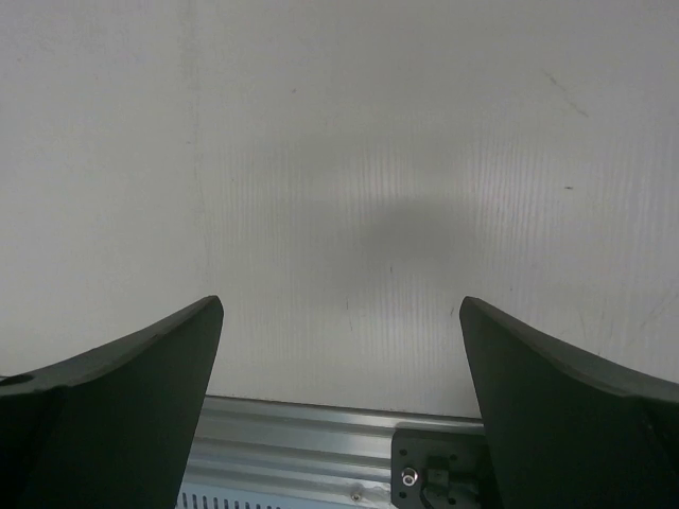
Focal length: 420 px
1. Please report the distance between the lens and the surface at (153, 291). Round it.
37 centimetres.
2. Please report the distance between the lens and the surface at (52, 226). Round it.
38 centimetres.
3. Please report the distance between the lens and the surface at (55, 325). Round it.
40 centimetres.
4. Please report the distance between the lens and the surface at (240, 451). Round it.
38 centimetres.
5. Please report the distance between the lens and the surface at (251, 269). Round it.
35 centimetres.
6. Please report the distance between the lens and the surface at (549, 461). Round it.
9 centimetres.
